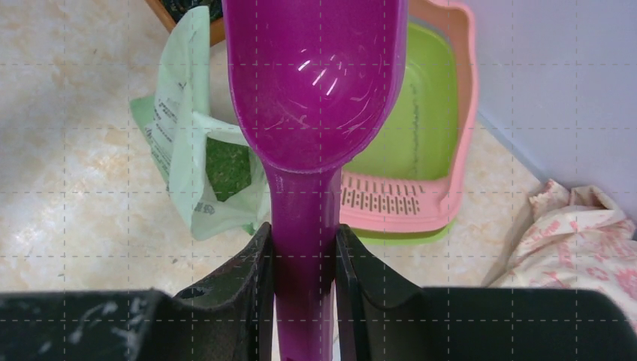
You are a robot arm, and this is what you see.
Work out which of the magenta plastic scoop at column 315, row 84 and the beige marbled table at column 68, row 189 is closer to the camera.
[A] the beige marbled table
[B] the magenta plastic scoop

[B]

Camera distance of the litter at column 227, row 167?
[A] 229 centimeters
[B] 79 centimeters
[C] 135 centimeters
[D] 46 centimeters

[D]

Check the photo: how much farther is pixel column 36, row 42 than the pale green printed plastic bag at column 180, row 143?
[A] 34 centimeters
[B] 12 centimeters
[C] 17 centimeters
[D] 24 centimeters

[C]

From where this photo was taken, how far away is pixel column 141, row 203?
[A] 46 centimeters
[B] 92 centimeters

[A]

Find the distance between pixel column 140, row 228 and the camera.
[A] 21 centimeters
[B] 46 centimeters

[B]

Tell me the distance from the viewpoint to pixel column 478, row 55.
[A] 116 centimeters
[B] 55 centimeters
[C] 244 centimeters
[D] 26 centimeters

[B]

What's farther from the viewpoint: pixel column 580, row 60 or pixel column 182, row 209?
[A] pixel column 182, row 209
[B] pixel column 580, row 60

[B]

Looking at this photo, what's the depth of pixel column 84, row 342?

3 centimeters.

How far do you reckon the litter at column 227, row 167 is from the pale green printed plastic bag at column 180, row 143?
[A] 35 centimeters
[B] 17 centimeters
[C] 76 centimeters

[B]

